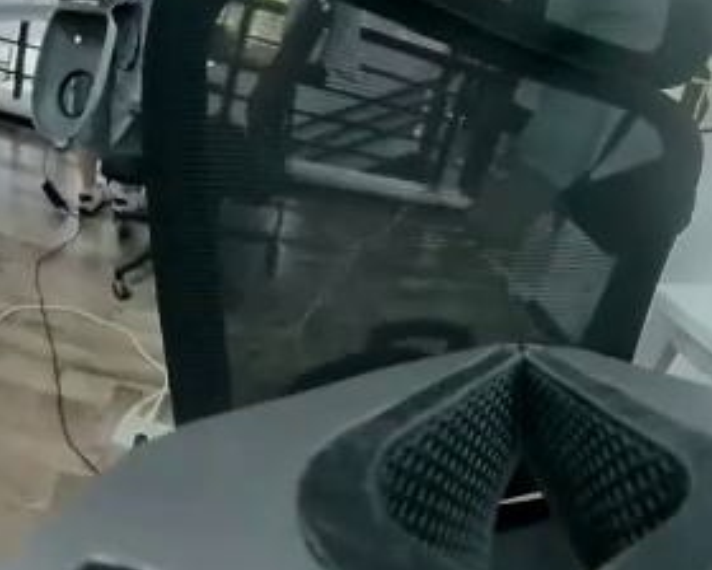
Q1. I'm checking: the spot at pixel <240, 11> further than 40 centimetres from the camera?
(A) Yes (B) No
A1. B

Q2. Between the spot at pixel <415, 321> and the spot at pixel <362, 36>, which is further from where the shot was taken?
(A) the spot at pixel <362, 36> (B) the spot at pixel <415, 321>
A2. B

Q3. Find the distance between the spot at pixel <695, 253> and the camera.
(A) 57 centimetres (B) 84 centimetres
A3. B

